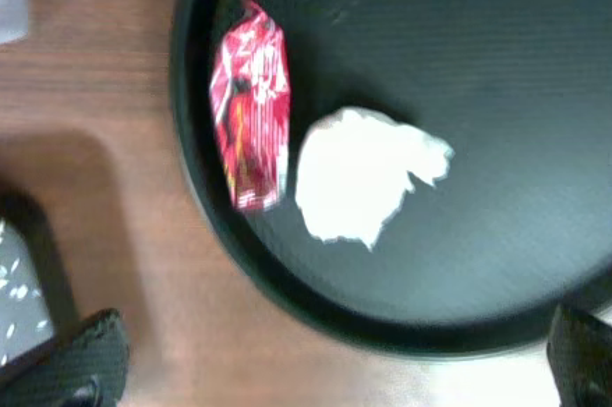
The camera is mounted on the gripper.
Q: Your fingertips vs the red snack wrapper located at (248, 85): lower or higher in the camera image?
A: lower
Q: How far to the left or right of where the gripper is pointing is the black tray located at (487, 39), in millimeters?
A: 84 mm right
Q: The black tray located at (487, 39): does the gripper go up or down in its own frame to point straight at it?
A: up
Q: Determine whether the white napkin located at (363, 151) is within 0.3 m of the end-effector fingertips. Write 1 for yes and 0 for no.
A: 1
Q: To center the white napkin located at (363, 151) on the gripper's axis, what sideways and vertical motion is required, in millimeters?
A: 12 mm right, 27 mm down
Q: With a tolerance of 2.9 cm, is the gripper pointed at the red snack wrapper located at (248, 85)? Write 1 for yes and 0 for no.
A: 0
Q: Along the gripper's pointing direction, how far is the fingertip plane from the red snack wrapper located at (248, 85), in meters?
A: 0.144 m
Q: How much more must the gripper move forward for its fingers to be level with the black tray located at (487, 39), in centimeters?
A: 19.6 cm
